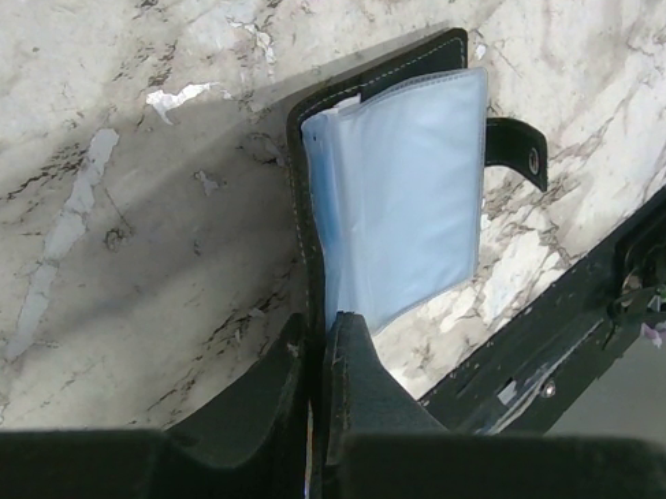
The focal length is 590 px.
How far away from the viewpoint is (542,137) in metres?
0.234

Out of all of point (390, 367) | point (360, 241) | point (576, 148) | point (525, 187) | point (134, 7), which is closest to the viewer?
point (134, 7)

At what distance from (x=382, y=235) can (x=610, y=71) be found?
184mm

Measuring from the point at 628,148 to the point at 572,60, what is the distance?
100mm

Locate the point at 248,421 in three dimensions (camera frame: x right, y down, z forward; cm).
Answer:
(-1.1, 2.3, 8.0)

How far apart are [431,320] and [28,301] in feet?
0.565

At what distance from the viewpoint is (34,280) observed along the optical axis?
0.490ft

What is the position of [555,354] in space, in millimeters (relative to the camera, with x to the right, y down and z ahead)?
(145, 68, 378)

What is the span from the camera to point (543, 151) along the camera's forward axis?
234 mm

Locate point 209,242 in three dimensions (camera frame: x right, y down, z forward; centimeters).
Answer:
(-3.7, -0.2, 17.9)

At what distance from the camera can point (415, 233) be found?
21.7 centimetres

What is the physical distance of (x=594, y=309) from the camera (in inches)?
15.63

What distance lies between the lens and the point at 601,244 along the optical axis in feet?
1.205

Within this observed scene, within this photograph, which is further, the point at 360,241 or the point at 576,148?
the point at 576,148

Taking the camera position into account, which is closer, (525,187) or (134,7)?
(134,7)

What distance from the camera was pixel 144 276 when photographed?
0.168 m

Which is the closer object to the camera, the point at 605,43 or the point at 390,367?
the point at 390,367

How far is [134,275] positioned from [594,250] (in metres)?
0.296

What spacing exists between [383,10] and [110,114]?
0.314 feet

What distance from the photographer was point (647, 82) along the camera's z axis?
0.339 meters

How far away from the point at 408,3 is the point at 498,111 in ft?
0.242

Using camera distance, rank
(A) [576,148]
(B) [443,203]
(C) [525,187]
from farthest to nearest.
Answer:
(A) [576,148] > (C) [525,187] > (B) [443,203]

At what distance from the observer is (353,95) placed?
0.187 metres
